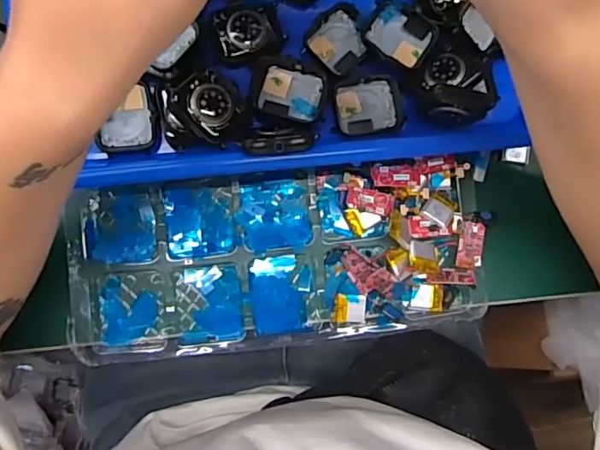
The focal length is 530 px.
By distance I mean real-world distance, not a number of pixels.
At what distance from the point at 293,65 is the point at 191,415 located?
1.054 feet

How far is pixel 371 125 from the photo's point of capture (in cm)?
33.5

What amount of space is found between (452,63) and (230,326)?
0.216 metres

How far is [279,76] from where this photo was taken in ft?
1.064

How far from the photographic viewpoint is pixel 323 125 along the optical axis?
334 millimetres

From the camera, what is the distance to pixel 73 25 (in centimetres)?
14.0

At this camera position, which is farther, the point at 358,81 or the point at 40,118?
the point at 358,81

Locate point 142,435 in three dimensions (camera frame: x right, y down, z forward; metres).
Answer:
(-0.141, 0.189, 0.472)

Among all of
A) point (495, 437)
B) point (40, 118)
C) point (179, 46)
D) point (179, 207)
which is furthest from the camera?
point (495, 437)

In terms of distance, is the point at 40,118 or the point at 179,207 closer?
the point at 40,118

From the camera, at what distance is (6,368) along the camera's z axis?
0.796 meters

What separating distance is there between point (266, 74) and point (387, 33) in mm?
81

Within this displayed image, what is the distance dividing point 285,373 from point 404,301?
201 mm

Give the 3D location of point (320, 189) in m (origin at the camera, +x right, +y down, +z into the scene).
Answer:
(0.013, -0.023, 0.343)

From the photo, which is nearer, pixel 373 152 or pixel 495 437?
pixel 373 152

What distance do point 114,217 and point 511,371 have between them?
642mm

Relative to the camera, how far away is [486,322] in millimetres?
804

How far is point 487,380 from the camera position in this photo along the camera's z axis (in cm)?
45.9

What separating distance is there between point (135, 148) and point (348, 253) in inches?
5.91

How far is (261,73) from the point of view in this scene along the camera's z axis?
32.6cm

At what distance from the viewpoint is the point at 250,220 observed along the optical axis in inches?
13.28

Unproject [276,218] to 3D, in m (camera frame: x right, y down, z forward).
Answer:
(-0.015, -0.004, 0.344)

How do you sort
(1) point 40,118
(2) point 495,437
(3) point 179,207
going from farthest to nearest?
(2) point 495,437
(3) point 179,207
(1) point 40,118
